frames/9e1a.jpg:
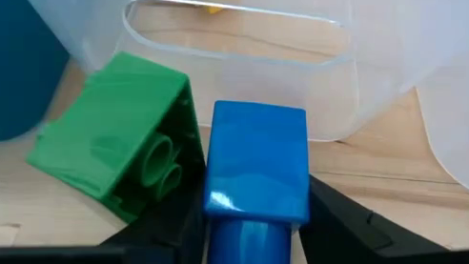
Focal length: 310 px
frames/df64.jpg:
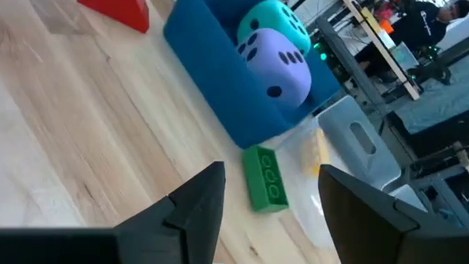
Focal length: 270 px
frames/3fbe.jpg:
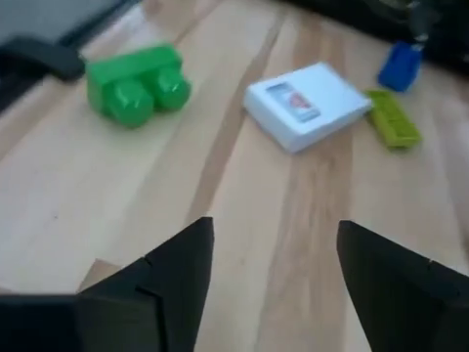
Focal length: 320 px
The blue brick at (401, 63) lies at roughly 32 cm from the camera.
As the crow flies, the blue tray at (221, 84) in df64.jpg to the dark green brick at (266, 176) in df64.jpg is 10 cm.
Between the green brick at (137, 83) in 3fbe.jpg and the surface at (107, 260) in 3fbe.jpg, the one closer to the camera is the surface at (107, 260) in 3fbe.jpg.
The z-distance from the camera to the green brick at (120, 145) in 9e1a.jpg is 6 cm.
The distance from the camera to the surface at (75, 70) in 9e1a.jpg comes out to 15 cm.
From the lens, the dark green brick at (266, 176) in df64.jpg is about 27 cm away.
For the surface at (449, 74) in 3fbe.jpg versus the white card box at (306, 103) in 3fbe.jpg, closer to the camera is the white card box at (306, 103) in 3fbe.jpg.
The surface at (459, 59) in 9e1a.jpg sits 16 cm from the camera.
